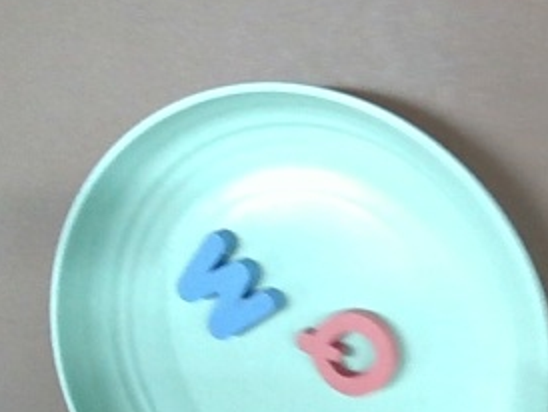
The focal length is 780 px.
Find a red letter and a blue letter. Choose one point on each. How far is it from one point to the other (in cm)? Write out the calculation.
Red letter: at (351, 351), depth: about 29.5 cm
Blue letter: at (227, 289), depth: about 30.2 cm
Gap across the image: about 5.4 cm
Depth gap = 30.2 - 29.5 = 0.7 cm
Straight-line distance = sqrt(gap across the image^2 + depth gap^2) = sqrt(5.4^2 + 0.7^2) = 5.4 cm
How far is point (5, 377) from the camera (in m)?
0.363
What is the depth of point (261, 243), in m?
0.299
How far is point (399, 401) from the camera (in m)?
0.293
